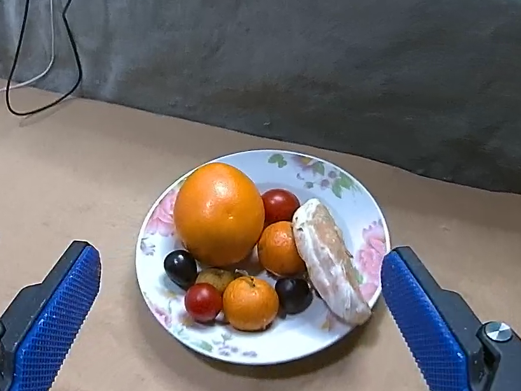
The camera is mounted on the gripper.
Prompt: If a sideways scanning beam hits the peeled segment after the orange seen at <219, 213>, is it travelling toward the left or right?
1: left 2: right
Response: 2

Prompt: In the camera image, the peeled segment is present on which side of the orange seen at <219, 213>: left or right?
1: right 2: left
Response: 1

